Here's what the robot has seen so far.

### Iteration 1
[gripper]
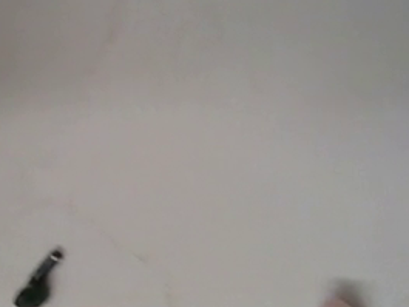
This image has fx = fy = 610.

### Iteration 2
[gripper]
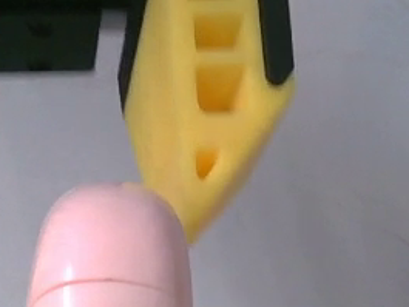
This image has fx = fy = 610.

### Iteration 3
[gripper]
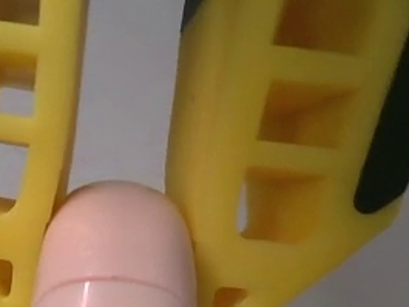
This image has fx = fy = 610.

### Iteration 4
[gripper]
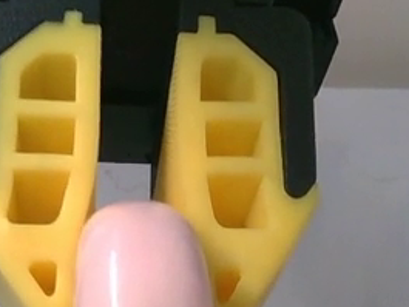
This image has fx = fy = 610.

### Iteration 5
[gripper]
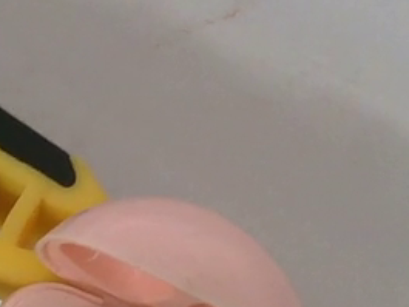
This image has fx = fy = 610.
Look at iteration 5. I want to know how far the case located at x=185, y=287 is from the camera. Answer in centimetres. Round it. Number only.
9
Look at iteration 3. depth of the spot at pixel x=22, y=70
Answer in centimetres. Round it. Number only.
7
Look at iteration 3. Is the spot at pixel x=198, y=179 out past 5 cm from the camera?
yes
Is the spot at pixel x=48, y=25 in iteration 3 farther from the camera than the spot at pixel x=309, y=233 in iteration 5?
no
